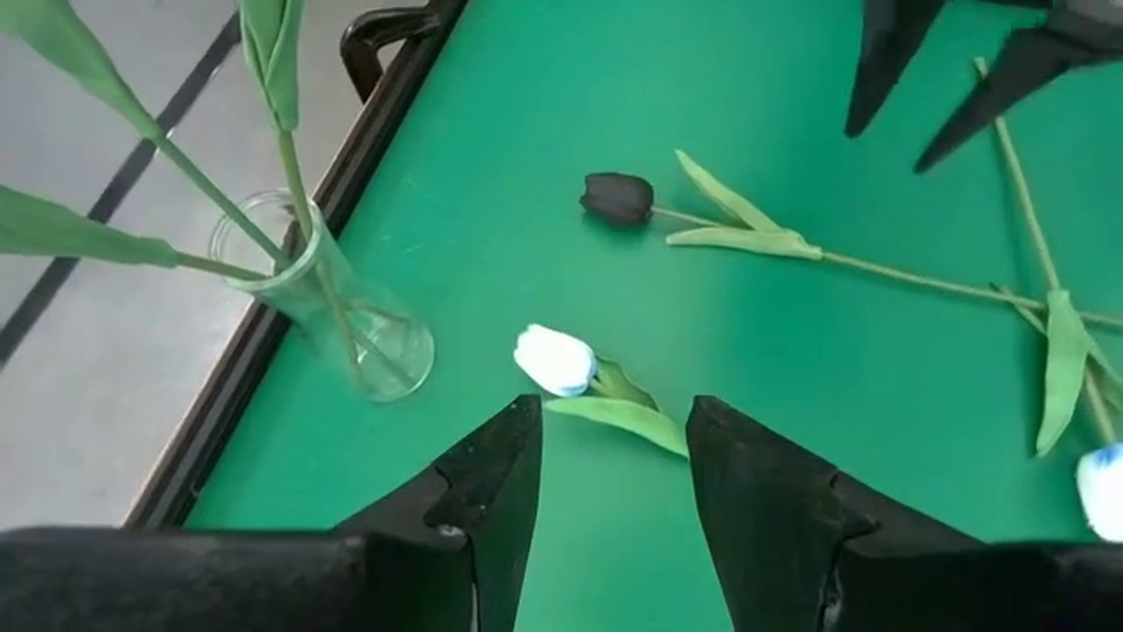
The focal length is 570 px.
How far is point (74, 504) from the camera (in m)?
1.309
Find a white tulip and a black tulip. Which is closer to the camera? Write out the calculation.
White tulip: at (555, 359), depth ≈ 32.7 cm
Black tulip: at (618, 199), depth ≈ 37.4 cm
Compare the depths: 32.7 < 37.4
Closer: white tulip
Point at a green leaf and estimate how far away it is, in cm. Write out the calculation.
Location: (734, 204)
Edges: (681, 164), (769, 230)
Apparent size = √((769 − 681)² + (230 − 164)²) = 110 px
Actual size ≈ 7.3 cm
Distance from the camera = focal length × actual size ÷ apparent size = 570 × 7.3 ÷ 110 = 37.8 cm
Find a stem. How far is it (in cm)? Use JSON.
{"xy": [165, 146], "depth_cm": 21.0}
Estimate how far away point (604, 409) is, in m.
0.312
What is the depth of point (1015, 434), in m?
0.319
